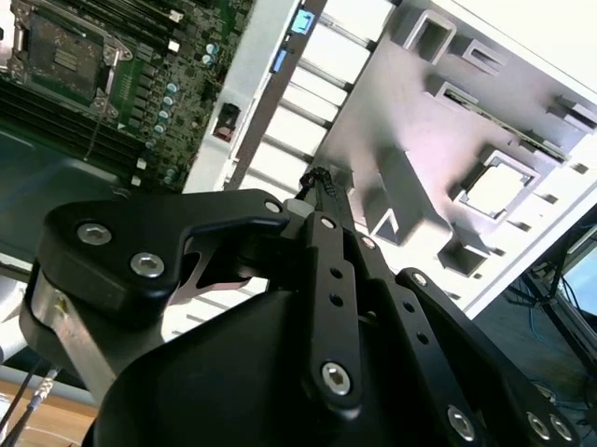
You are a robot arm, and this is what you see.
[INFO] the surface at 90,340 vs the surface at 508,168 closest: surface at 90,340
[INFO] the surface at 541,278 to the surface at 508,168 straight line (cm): 129.5
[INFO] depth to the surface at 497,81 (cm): 32.5
